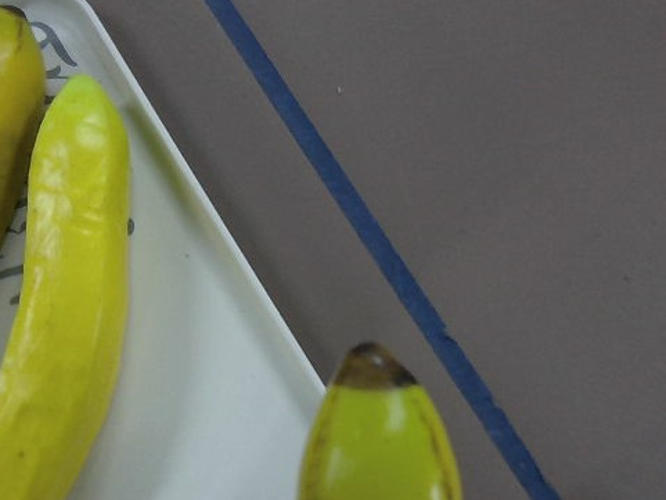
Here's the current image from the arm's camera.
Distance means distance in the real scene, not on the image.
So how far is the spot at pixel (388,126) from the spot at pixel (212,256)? 0.092 metres
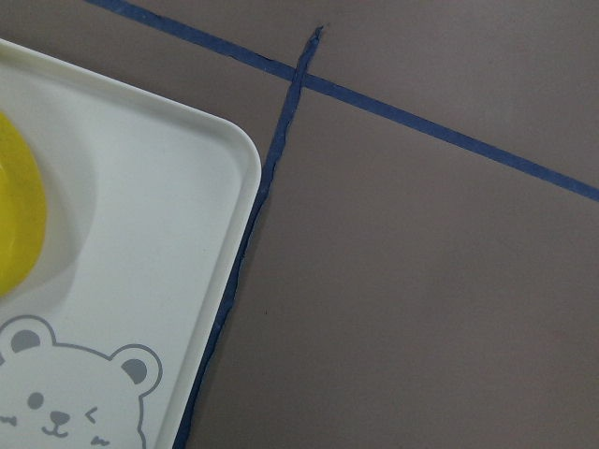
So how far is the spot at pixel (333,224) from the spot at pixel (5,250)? 0.207 metres
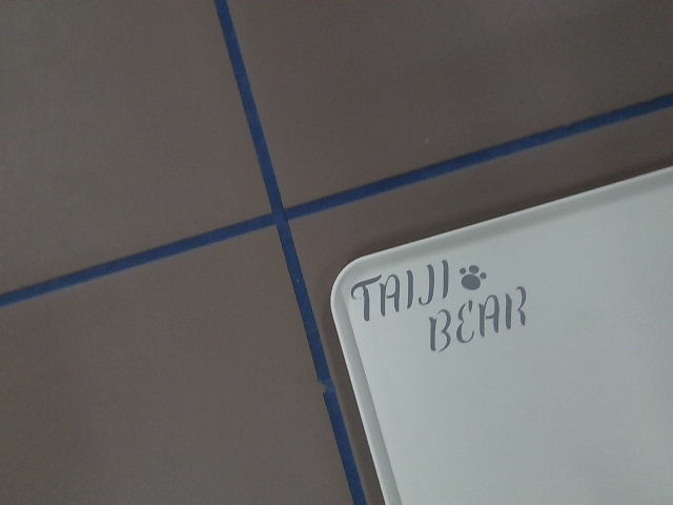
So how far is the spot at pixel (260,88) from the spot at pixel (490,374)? 0.295 metres
